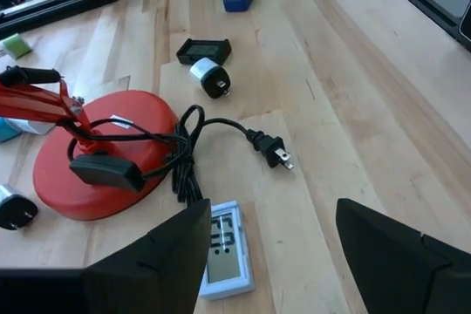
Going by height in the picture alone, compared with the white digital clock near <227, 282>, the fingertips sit higher.
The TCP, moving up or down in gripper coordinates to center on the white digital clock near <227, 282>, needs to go 3 in down.
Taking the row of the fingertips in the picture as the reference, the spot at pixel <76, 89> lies above it.
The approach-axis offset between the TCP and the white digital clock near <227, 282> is 2 in.
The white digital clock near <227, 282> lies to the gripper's left.
